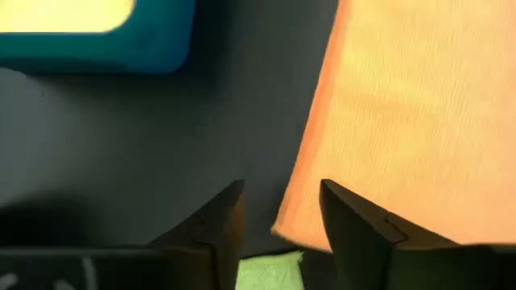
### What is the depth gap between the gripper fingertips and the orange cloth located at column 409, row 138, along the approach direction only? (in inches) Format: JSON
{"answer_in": 2.2}

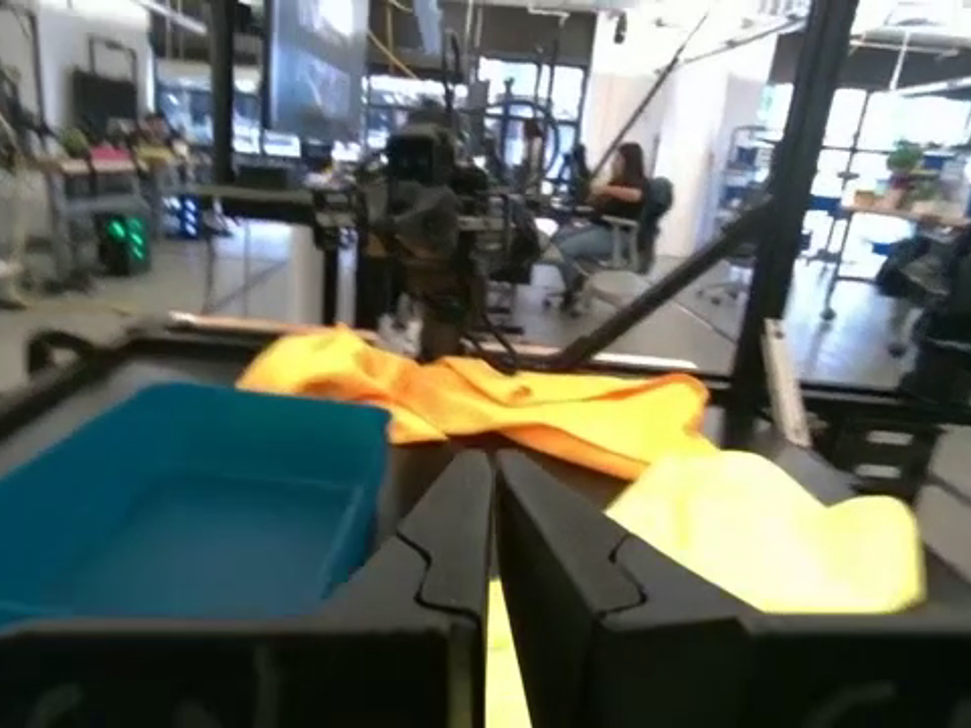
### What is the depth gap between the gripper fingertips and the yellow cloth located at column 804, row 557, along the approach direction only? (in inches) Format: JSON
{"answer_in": 10.7}

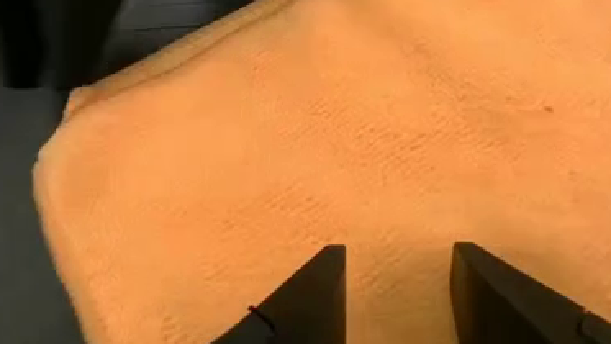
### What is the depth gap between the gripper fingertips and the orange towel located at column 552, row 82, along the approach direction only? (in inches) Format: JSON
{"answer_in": 1.6}

